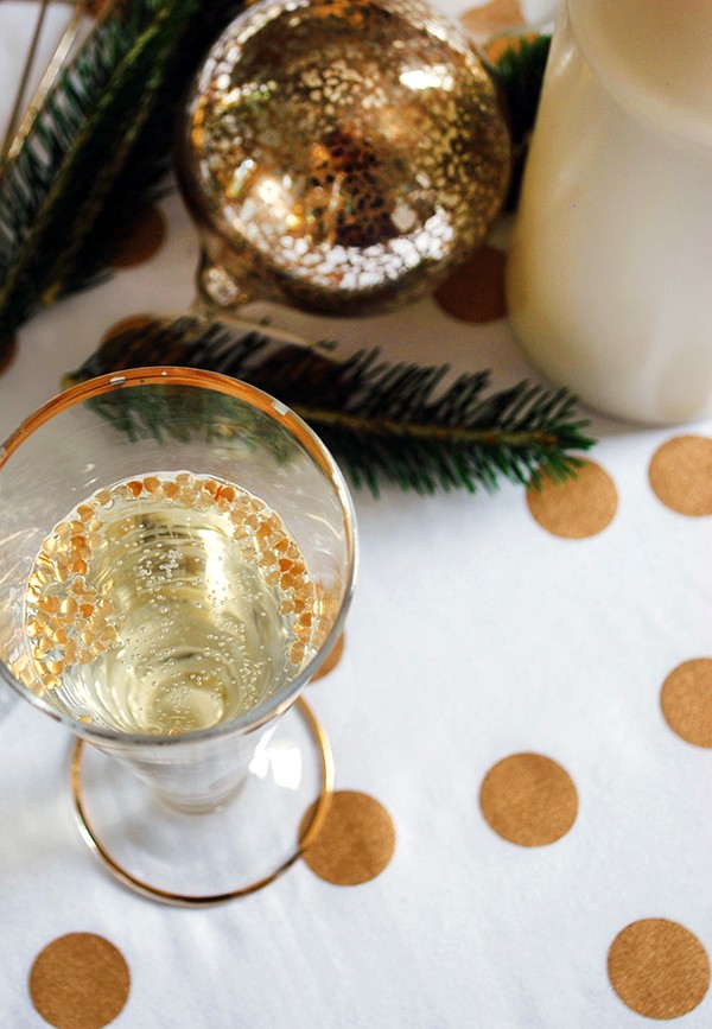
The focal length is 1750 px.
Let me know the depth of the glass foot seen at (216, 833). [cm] 44.2 cm
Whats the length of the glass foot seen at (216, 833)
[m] 0.062 m
